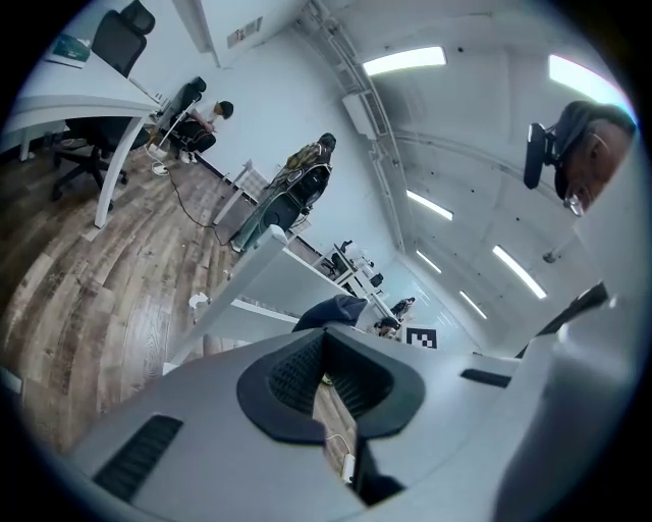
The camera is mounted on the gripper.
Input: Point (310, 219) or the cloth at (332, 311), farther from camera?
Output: point (310, 219)
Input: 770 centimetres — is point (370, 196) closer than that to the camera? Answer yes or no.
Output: yes
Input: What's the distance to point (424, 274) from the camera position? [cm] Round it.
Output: roughly 551 centimetres
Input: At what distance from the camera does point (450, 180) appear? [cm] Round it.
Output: roughly 258 centimetres
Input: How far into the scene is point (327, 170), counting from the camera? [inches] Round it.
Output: roughly 52 inches
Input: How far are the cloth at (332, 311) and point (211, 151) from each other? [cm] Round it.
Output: roughly 342 centimetres
